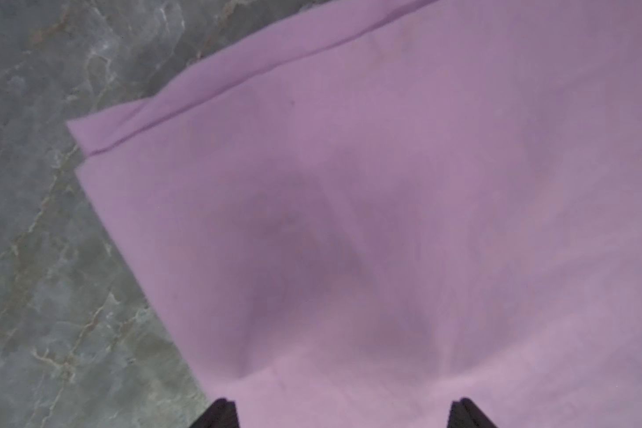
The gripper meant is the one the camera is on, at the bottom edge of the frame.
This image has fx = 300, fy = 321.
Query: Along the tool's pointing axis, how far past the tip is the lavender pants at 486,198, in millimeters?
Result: 44 mm
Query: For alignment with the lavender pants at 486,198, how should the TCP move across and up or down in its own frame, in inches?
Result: 2.2 in right / 2.2 in up
